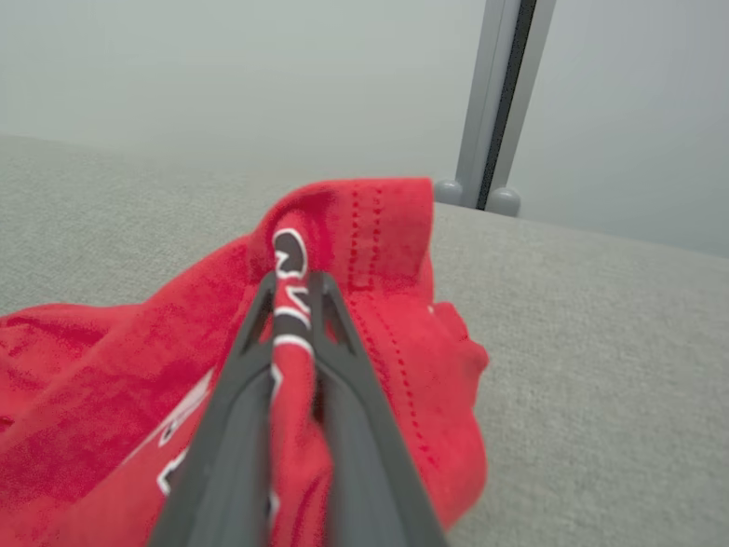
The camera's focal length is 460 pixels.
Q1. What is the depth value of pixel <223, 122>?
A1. about 667 mm

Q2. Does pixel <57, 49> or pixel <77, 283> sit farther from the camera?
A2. pixel <57, 49>

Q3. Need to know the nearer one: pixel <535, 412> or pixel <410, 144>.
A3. pixel <535, 412>

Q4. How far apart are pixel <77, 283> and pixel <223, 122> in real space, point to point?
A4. about 497 mm

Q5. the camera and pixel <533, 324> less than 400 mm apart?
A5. yes

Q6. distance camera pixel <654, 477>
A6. about 175 mm

